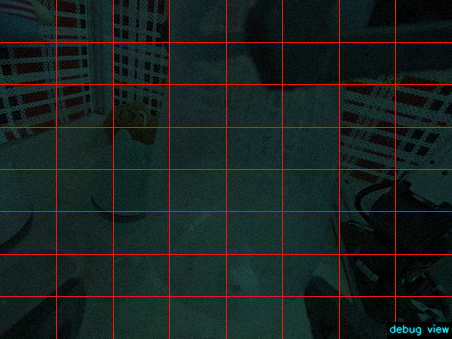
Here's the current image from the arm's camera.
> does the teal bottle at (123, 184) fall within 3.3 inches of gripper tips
no
